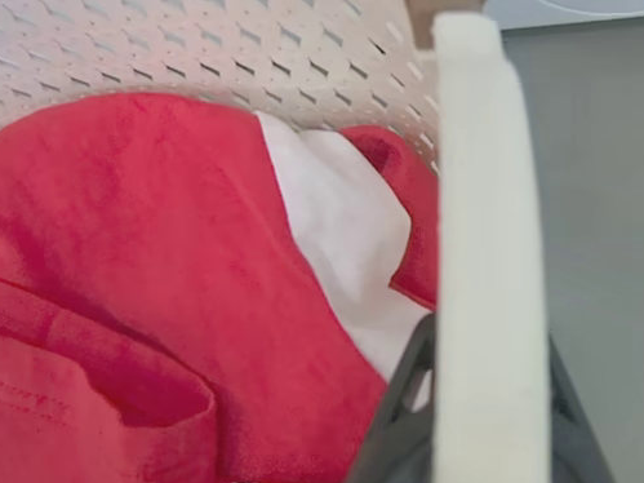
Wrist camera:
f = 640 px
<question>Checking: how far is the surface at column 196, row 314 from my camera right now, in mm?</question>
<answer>189 mm</answer>
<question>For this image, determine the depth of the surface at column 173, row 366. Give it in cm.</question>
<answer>18.5 cm</answer>
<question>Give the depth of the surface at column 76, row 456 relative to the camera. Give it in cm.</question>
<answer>18.2 cm</answer>
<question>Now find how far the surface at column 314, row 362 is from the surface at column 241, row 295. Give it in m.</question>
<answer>0.027 m</answer>
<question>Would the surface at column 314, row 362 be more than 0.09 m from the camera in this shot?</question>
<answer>yes</answer>
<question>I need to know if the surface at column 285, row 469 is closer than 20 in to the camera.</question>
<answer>yes</answer>
